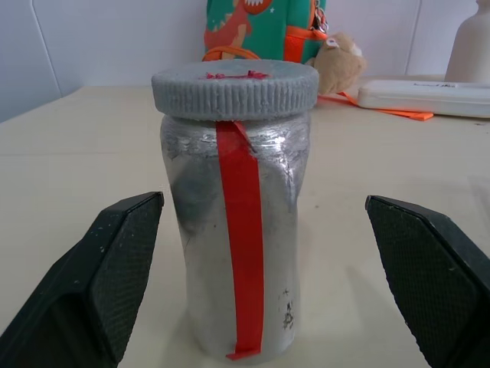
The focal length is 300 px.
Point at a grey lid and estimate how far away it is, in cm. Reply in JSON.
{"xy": [184, 93], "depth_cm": 7.5}
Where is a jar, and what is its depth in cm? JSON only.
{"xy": [235, 137], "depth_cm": 7.6}
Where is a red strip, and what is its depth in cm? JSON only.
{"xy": [239, 166], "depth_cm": 7.7}
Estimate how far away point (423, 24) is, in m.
0.594
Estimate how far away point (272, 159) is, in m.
0.078
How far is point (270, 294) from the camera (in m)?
0.097
